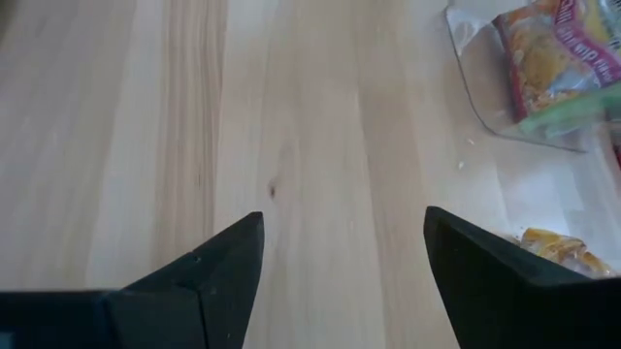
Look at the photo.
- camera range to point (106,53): 0.14 meters.
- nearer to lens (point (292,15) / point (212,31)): Point (212,31).
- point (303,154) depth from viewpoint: 0.18 meters.
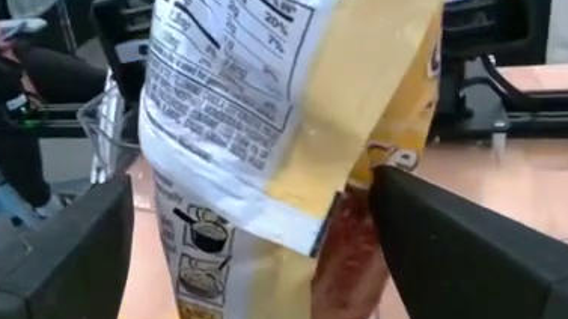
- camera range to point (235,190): 0.09 meters.
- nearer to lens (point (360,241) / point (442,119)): Point (360,241).
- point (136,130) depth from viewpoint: 0.58 meters.
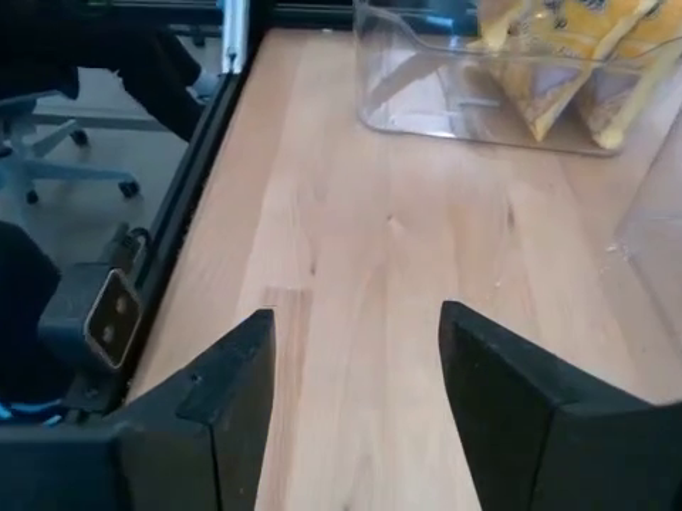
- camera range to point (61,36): 0.99 meters.
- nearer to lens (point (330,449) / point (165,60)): Point (330,449).
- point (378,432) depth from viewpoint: 0.24 meters.
